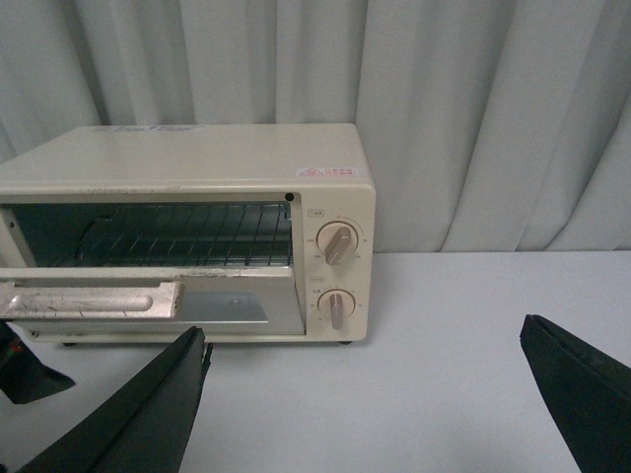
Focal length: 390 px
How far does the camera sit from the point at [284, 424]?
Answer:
36.6 cm
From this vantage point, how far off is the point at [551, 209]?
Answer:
56.3 cm
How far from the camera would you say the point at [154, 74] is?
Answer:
46.8 cm
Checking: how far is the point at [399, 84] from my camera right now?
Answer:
46.3 cm
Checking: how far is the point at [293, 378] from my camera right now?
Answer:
41.1 cm
